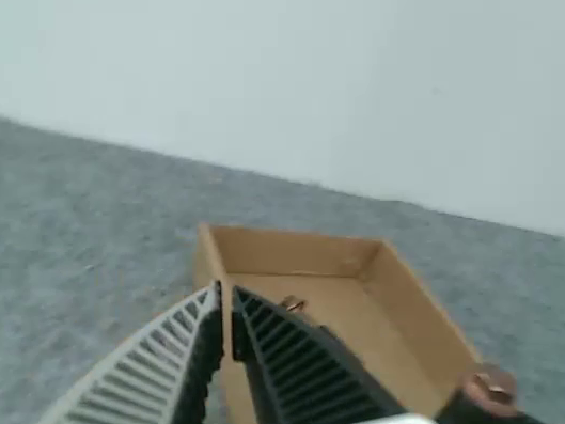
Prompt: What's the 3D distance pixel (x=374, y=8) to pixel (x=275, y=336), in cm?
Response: About 43.8 cm

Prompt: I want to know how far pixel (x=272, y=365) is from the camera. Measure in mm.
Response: About 97 mm

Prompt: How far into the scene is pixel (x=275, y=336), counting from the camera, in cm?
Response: About 10.6 cm

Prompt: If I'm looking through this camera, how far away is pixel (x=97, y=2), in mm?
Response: About 438 mm

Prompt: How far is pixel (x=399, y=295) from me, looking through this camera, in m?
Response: About 0.377 m

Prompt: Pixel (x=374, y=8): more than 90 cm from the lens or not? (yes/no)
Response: No

